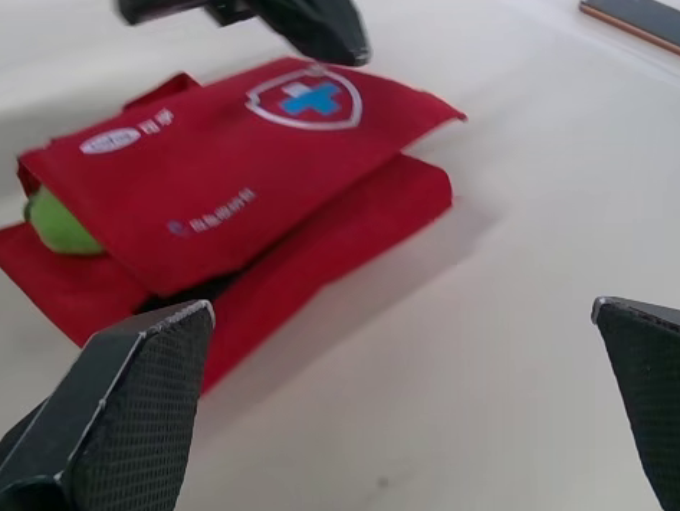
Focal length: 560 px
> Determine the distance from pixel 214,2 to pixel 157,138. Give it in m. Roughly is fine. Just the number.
0.07
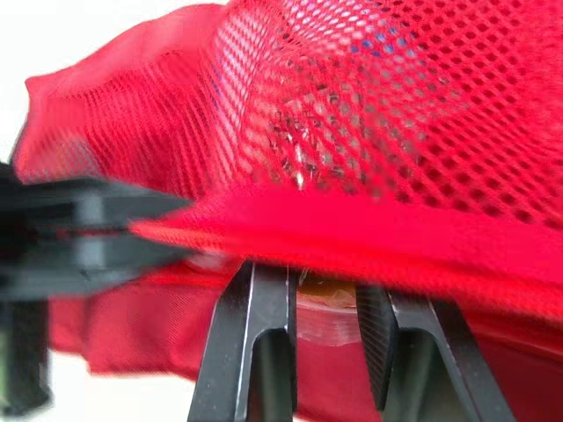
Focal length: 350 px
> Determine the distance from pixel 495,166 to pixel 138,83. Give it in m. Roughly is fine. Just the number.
0.15
